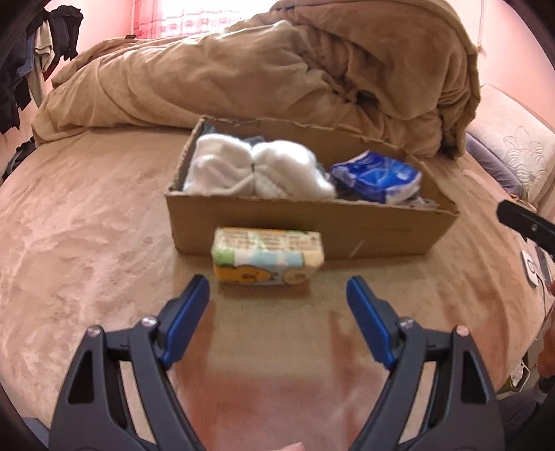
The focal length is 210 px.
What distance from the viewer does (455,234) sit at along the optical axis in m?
0.23

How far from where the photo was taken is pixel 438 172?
393 mm

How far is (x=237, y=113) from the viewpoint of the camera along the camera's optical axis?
30.0 centimetres

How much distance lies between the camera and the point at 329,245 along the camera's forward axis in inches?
6.11

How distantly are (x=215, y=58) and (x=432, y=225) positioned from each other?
0.37 metres

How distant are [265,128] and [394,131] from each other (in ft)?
1.03

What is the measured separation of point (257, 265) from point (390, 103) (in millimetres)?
376

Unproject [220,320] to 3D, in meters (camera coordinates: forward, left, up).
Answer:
(0.128, 0.037, -0.064)

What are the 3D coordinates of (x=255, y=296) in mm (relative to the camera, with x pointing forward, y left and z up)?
(144, 15, -51)

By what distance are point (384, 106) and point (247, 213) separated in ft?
1.15

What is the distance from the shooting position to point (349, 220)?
13.3cm

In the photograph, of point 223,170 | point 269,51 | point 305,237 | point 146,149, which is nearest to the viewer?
point 223,170

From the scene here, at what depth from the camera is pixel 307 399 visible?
10.0 centimetres

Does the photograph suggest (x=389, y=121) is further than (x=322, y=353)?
Yes

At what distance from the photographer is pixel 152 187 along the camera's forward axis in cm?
20.7

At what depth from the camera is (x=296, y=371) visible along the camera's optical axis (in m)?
0.11

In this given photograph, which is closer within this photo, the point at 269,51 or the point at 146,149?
the point at 269,51

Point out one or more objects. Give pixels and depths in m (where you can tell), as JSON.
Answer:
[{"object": "blue packet", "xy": [376, 177], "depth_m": 0.157}, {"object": "bed", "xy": [87, 243]}, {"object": "small tissue pack", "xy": [269, 257], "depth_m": 0.117}, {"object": "cardboard box", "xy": [312, 226], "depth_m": 0.134}]
